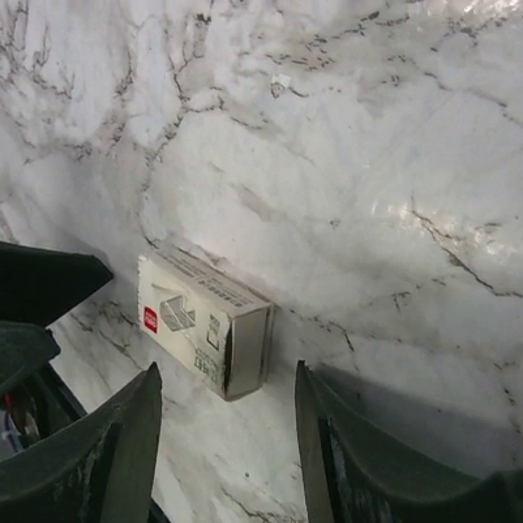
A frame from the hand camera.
1. Could you estimate how far the small white staple box located at (206,318) is from the fingertips of the gripper? (in cm) Use a full sentence.
The small white staple box located at (206,318) lies roughly 2.1 cm from the fingertips.
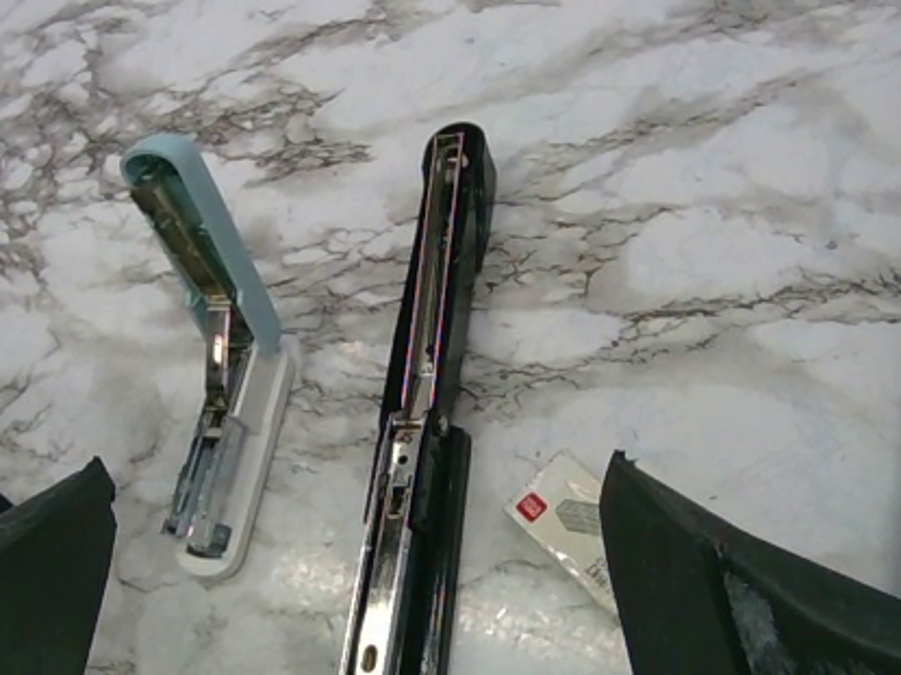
2. Could you estimate how far the light blue stapler located at (170,181) is from the fingertips of the gripper? (in cm) Use a full sentence.
The light blue stapler located at (170,181) lies roughly 20.2 cm from the fingertips.
